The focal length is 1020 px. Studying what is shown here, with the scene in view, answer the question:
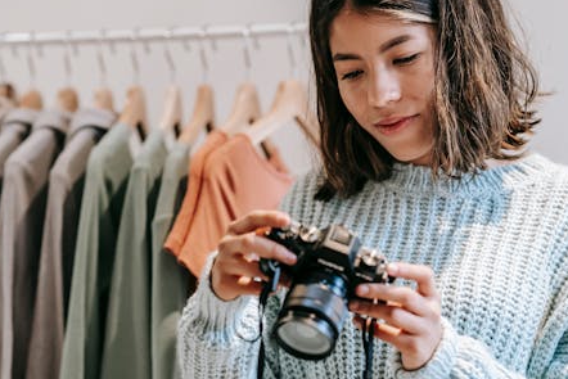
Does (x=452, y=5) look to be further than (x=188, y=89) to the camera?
No

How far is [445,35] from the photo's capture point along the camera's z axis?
3.19 feet

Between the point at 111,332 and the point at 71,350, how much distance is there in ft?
0.18

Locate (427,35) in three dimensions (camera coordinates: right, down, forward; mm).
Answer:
(136, -147, 975)

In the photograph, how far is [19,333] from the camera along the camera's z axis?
1340mm

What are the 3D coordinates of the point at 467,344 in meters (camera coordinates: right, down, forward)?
(0.16, 0.13, 0.88)

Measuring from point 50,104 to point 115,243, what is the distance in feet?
2.43

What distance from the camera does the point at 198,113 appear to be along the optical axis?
1.48 metres

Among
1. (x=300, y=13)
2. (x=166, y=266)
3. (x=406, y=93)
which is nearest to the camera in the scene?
(x=406, y=93)

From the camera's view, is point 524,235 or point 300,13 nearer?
point 524,235

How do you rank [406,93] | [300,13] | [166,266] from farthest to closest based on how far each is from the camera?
[300,13] → [166,266] → [406,93]

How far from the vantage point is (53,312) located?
4.35ft

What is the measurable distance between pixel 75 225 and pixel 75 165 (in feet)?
0.27

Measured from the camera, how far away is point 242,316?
1007 mm

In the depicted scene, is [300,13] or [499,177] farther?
[300,13]

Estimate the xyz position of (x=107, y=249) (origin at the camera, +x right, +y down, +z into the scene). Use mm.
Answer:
(-236, 81, 1346)

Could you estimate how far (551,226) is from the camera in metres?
0.98

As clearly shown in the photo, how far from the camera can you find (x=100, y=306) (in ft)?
4.40

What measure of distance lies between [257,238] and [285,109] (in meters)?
0.56

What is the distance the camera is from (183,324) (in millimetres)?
1006

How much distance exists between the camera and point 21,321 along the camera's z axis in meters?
1.34

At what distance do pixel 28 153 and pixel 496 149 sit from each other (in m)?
0.65

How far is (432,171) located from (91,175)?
499 mm
